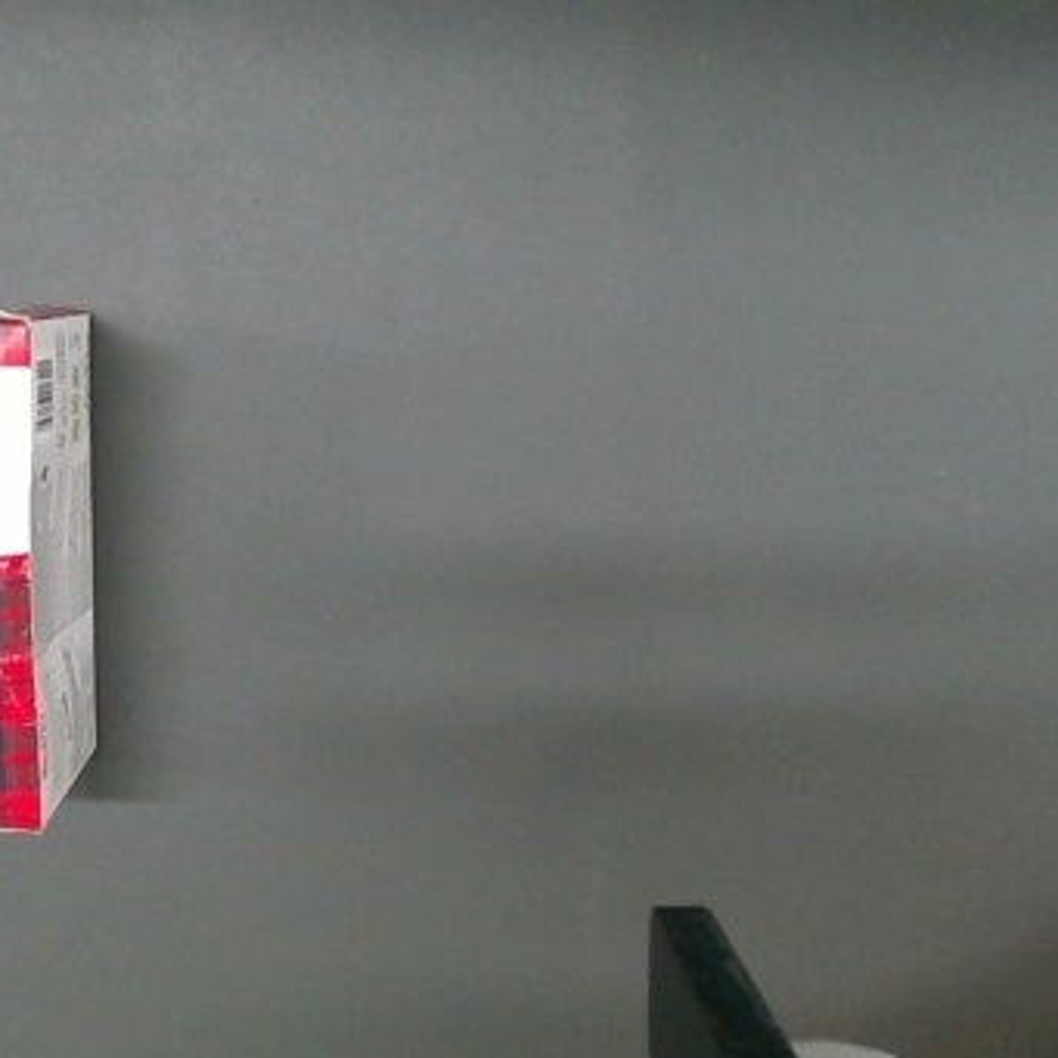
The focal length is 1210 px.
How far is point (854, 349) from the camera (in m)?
0.527
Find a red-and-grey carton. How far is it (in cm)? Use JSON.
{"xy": [13, 569], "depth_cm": 44.5}
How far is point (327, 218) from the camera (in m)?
0.514
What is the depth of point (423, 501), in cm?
54.0
